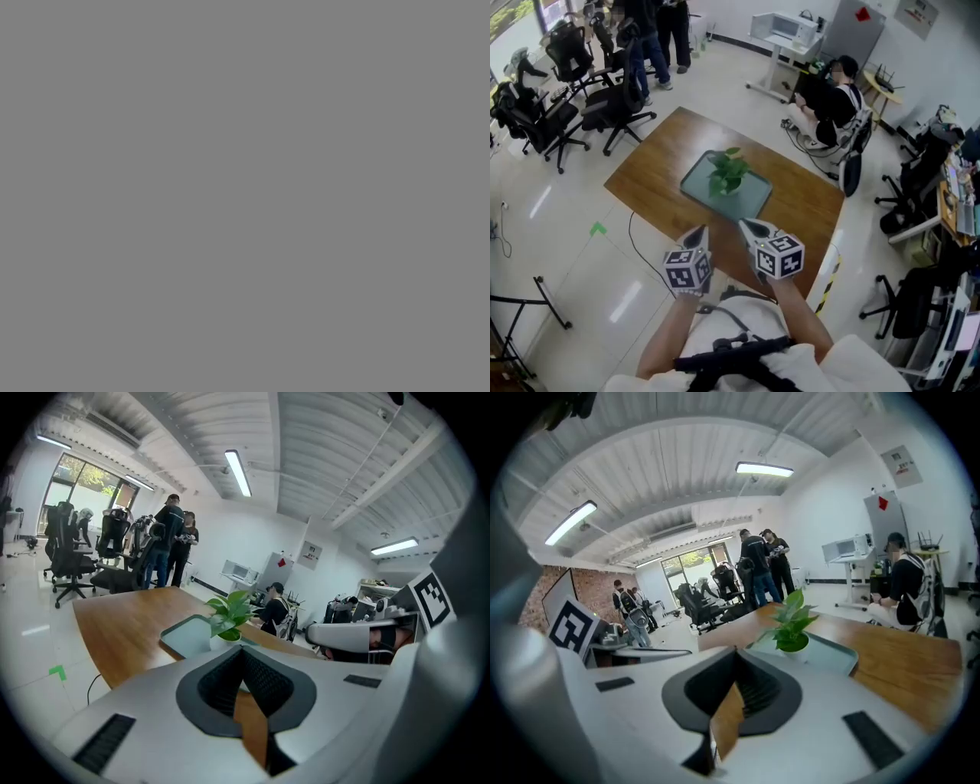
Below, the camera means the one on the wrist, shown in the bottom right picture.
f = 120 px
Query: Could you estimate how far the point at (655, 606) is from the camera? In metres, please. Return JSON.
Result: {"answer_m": 4.420}
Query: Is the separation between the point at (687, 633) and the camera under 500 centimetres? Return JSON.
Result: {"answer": true}
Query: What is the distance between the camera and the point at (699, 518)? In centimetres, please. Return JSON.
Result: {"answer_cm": 331.7}
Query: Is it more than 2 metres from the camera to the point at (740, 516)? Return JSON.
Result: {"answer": true}
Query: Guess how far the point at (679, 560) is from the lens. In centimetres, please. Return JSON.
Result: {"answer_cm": 467.6}
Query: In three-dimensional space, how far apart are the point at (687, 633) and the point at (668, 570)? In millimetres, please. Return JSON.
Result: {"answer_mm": 3170}
